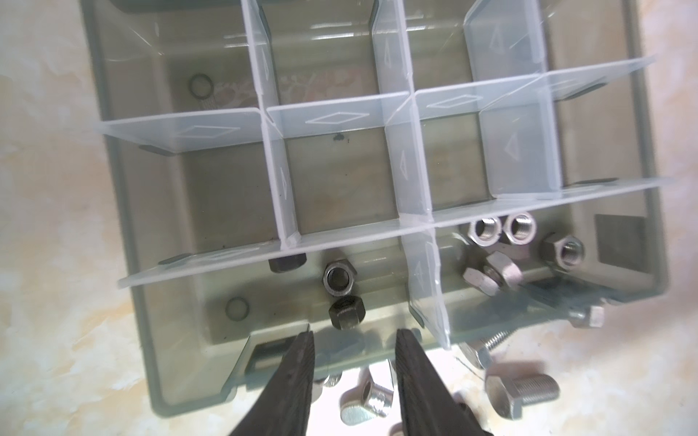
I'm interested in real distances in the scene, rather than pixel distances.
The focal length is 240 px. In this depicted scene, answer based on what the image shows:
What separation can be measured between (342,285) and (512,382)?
13.9 centimetres

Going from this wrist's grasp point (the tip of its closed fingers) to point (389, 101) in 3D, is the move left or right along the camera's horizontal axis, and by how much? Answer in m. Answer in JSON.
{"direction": "right", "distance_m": 0.020}

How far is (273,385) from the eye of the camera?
0.067 metres

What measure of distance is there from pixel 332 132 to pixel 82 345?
206mm

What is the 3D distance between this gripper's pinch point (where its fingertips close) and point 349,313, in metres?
0.059

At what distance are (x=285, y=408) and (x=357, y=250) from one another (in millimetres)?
114

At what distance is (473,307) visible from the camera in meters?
0.157

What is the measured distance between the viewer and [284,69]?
16.2 cm

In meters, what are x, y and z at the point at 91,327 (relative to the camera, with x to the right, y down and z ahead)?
(-0.166, 0.070, 0.156)

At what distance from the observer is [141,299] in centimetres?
11.3

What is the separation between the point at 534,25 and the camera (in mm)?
129

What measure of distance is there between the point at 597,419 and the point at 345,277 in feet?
0.789

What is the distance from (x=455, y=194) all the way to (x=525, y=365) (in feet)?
0.458

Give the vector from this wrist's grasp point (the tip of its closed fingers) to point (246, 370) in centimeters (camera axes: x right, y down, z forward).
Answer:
(-5.3, 2.6, 2.9)

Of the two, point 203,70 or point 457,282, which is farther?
point 457,282

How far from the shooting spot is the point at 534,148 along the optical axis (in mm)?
142

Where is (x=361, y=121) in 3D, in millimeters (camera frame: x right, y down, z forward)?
(7, -52, 153)

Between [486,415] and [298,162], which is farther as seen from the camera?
[486,415]

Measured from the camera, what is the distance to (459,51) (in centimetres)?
17.6

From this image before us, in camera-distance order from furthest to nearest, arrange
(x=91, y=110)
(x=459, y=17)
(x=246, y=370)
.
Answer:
(x=459, y=17) → (x=91, y=110) → (x=246, y=370)

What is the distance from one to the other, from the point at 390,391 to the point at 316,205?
0.128m

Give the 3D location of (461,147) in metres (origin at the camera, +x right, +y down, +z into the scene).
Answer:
(0.081, -0.043, 0.178)

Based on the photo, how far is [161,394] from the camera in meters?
0.116

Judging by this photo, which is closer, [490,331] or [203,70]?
[490,331]

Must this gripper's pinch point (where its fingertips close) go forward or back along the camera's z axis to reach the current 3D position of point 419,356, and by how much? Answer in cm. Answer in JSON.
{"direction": "back", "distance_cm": 1.8}

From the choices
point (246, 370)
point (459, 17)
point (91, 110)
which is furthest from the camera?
point (459, 17)

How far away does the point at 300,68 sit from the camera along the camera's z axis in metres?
0.164
